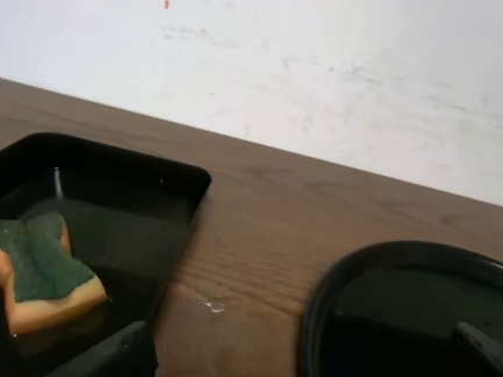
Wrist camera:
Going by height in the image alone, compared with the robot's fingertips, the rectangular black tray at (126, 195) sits higher.
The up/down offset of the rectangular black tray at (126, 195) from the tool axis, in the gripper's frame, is 0.088 m down.
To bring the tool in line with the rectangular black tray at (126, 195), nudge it left.
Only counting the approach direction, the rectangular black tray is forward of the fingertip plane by 0.290 m.
